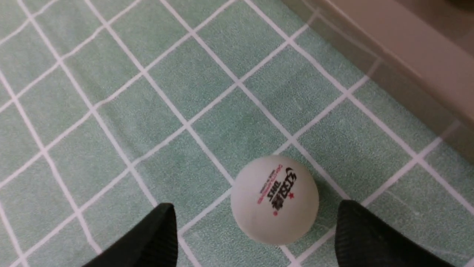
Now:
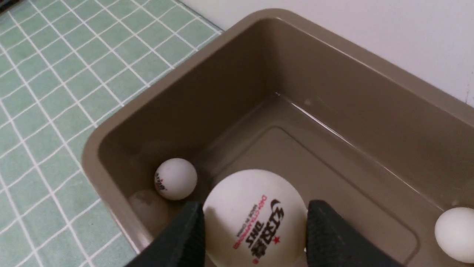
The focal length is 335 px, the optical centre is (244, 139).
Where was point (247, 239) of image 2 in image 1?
moved
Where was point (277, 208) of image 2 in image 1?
moved
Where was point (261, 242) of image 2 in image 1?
moved
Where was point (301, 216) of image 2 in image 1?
on the gripper
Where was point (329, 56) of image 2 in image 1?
out of view
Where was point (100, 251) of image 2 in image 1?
[101, 30]
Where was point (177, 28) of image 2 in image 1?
out of view
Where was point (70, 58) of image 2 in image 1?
out of view
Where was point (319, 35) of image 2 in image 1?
out of view
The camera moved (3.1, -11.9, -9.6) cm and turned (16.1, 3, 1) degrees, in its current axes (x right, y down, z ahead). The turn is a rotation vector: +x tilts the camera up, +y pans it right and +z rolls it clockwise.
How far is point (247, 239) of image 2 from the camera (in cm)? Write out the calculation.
Match in image 1: it moved, so can't triangulate
Depth by eye ≈ 11.6 cm
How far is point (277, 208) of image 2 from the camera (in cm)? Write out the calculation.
Match in image 1: it moved, so can't triangulate
Depth by eye ≈ 12.3 cm
